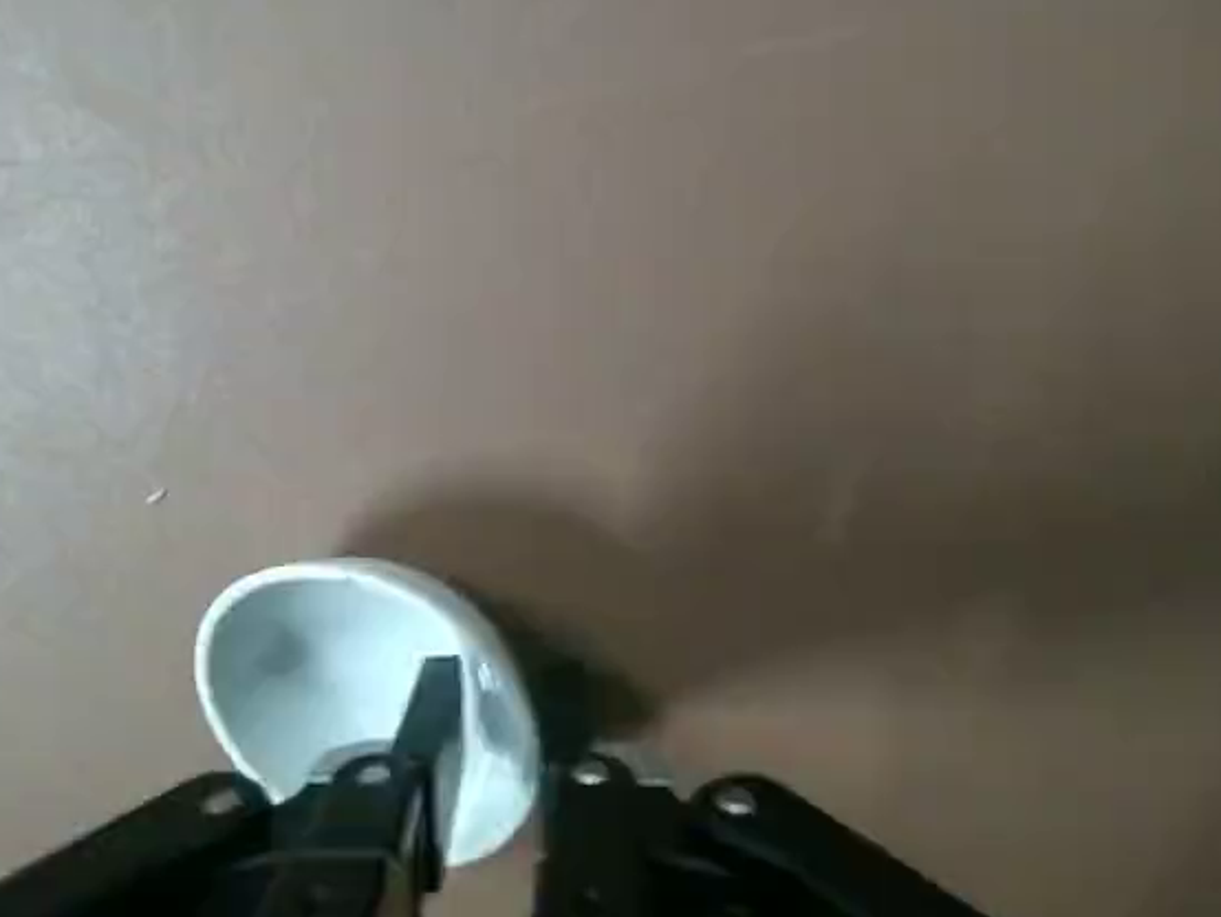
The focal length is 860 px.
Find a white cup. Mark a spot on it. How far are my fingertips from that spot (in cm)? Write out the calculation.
Where the fingertips would meet: at (504, 701), depth ≈ 15.6 cm
White cup: at (311, 651), depth ≈ 15.4 cm
Ahead = object depth − fingertip depth = 15.4 − 15.6 = -0.2 cm
Right of the fingertips ≈ -3.5 cm
Down from the fingertips ≈ -0.9 cm
Distance = √(ahead² + right² + down²) = √((-0.2)² + (-3.5)² + (-0.9)²) = 3.6 cm
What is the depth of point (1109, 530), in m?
0.131
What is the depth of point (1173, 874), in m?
0.154
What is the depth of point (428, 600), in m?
0.138
